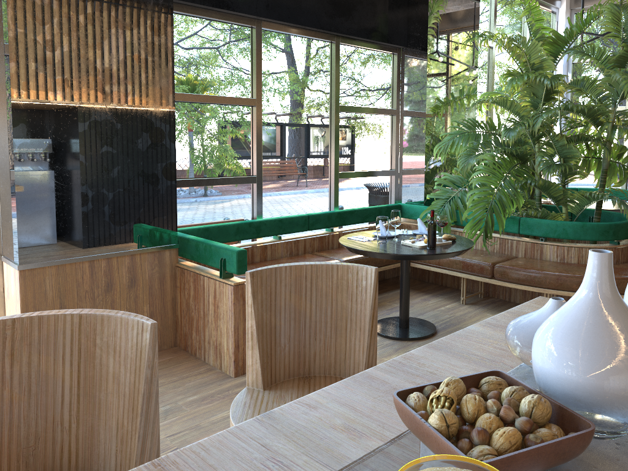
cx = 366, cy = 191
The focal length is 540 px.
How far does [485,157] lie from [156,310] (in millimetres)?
3296

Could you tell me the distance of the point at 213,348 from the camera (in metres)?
3.74

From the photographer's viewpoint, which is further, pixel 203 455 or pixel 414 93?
pixel 414 93

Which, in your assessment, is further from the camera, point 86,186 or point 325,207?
point 325,207

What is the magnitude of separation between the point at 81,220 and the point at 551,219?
426 cm

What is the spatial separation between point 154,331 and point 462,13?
19.4 ft

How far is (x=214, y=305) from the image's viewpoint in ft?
12.1

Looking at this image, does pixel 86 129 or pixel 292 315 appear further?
pixel 86 129

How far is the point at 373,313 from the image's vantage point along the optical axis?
1.91 meters

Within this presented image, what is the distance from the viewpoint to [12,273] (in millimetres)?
3420

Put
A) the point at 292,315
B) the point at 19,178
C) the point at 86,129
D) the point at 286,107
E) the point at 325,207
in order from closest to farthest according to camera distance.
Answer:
the point at 292,315 < the point at 19,178 < the point at 86,129 < the point at 286,107 < the point at 325,207

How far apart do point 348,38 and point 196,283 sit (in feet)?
10.0

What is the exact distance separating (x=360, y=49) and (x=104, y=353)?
495cm

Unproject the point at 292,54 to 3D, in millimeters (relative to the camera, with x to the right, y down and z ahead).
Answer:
(-705, -1318, 5236)

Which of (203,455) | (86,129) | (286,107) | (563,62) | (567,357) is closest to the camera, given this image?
(567,357)

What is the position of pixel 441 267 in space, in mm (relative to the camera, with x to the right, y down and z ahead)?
(737, 740, 5320)

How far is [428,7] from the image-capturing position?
5982 millimetres

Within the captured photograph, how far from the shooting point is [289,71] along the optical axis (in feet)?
17.1

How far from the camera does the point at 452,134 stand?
597cm

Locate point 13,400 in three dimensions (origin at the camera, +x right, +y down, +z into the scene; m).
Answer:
(-0.86, 0.51, 1.33)

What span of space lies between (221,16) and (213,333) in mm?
2601

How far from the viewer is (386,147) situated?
20.7 feet

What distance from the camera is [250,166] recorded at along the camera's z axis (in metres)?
4.99
